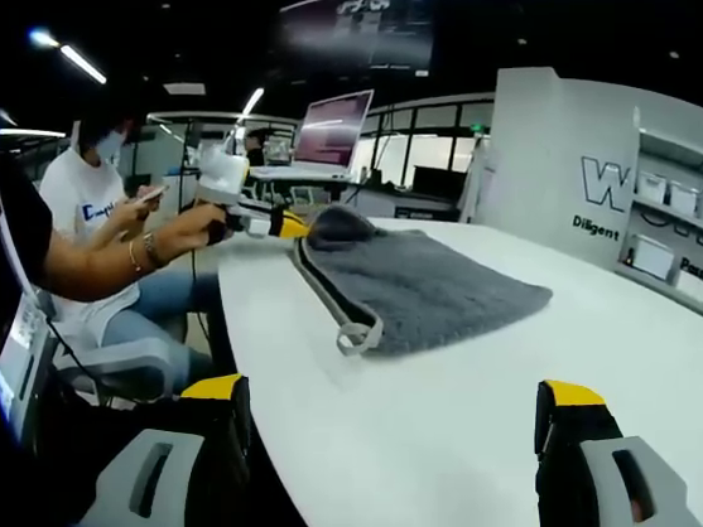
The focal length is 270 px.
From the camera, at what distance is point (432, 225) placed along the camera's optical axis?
0.958 m

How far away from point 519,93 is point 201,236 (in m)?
3.304

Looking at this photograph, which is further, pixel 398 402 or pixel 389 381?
pixel 389 381

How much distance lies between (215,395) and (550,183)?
3.021 m

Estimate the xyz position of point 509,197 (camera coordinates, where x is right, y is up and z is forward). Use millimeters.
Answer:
(1694, 730, 2474)

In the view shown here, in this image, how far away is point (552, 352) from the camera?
0.216 meters

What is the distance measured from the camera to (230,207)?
1.147 feet

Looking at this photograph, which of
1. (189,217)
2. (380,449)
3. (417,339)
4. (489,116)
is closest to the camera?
(380,449)

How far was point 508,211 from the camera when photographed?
98.73 inches

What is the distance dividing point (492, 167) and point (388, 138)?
3078 mm

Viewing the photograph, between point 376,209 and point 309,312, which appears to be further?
point 376,209

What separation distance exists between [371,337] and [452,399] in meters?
0.080

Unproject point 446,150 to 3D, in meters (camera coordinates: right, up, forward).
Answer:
(1.511, 1.871, 3.911)

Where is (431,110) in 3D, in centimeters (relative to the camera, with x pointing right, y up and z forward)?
(134.7, 277.2, 407.6)

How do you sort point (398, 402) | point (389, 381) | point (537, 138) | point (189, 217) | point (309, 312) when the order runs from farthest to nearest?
point (537, 138), point (189, 217), point (309, 312), point (389, 381), point (398, 402)

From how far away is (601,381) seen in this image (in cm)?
15.7

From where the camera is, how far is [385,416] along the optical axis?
149 millimetres

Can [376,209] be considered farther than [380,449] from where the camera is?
Yes

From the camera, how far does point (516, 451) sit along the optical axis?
11.1 cm

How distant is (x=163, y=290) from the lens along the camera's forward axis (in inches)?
27.16

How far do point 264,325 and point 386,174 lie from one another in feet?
17.593

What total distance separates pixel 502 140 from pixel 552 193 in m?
0.821

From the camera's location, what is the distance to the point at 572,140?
1.798 meters
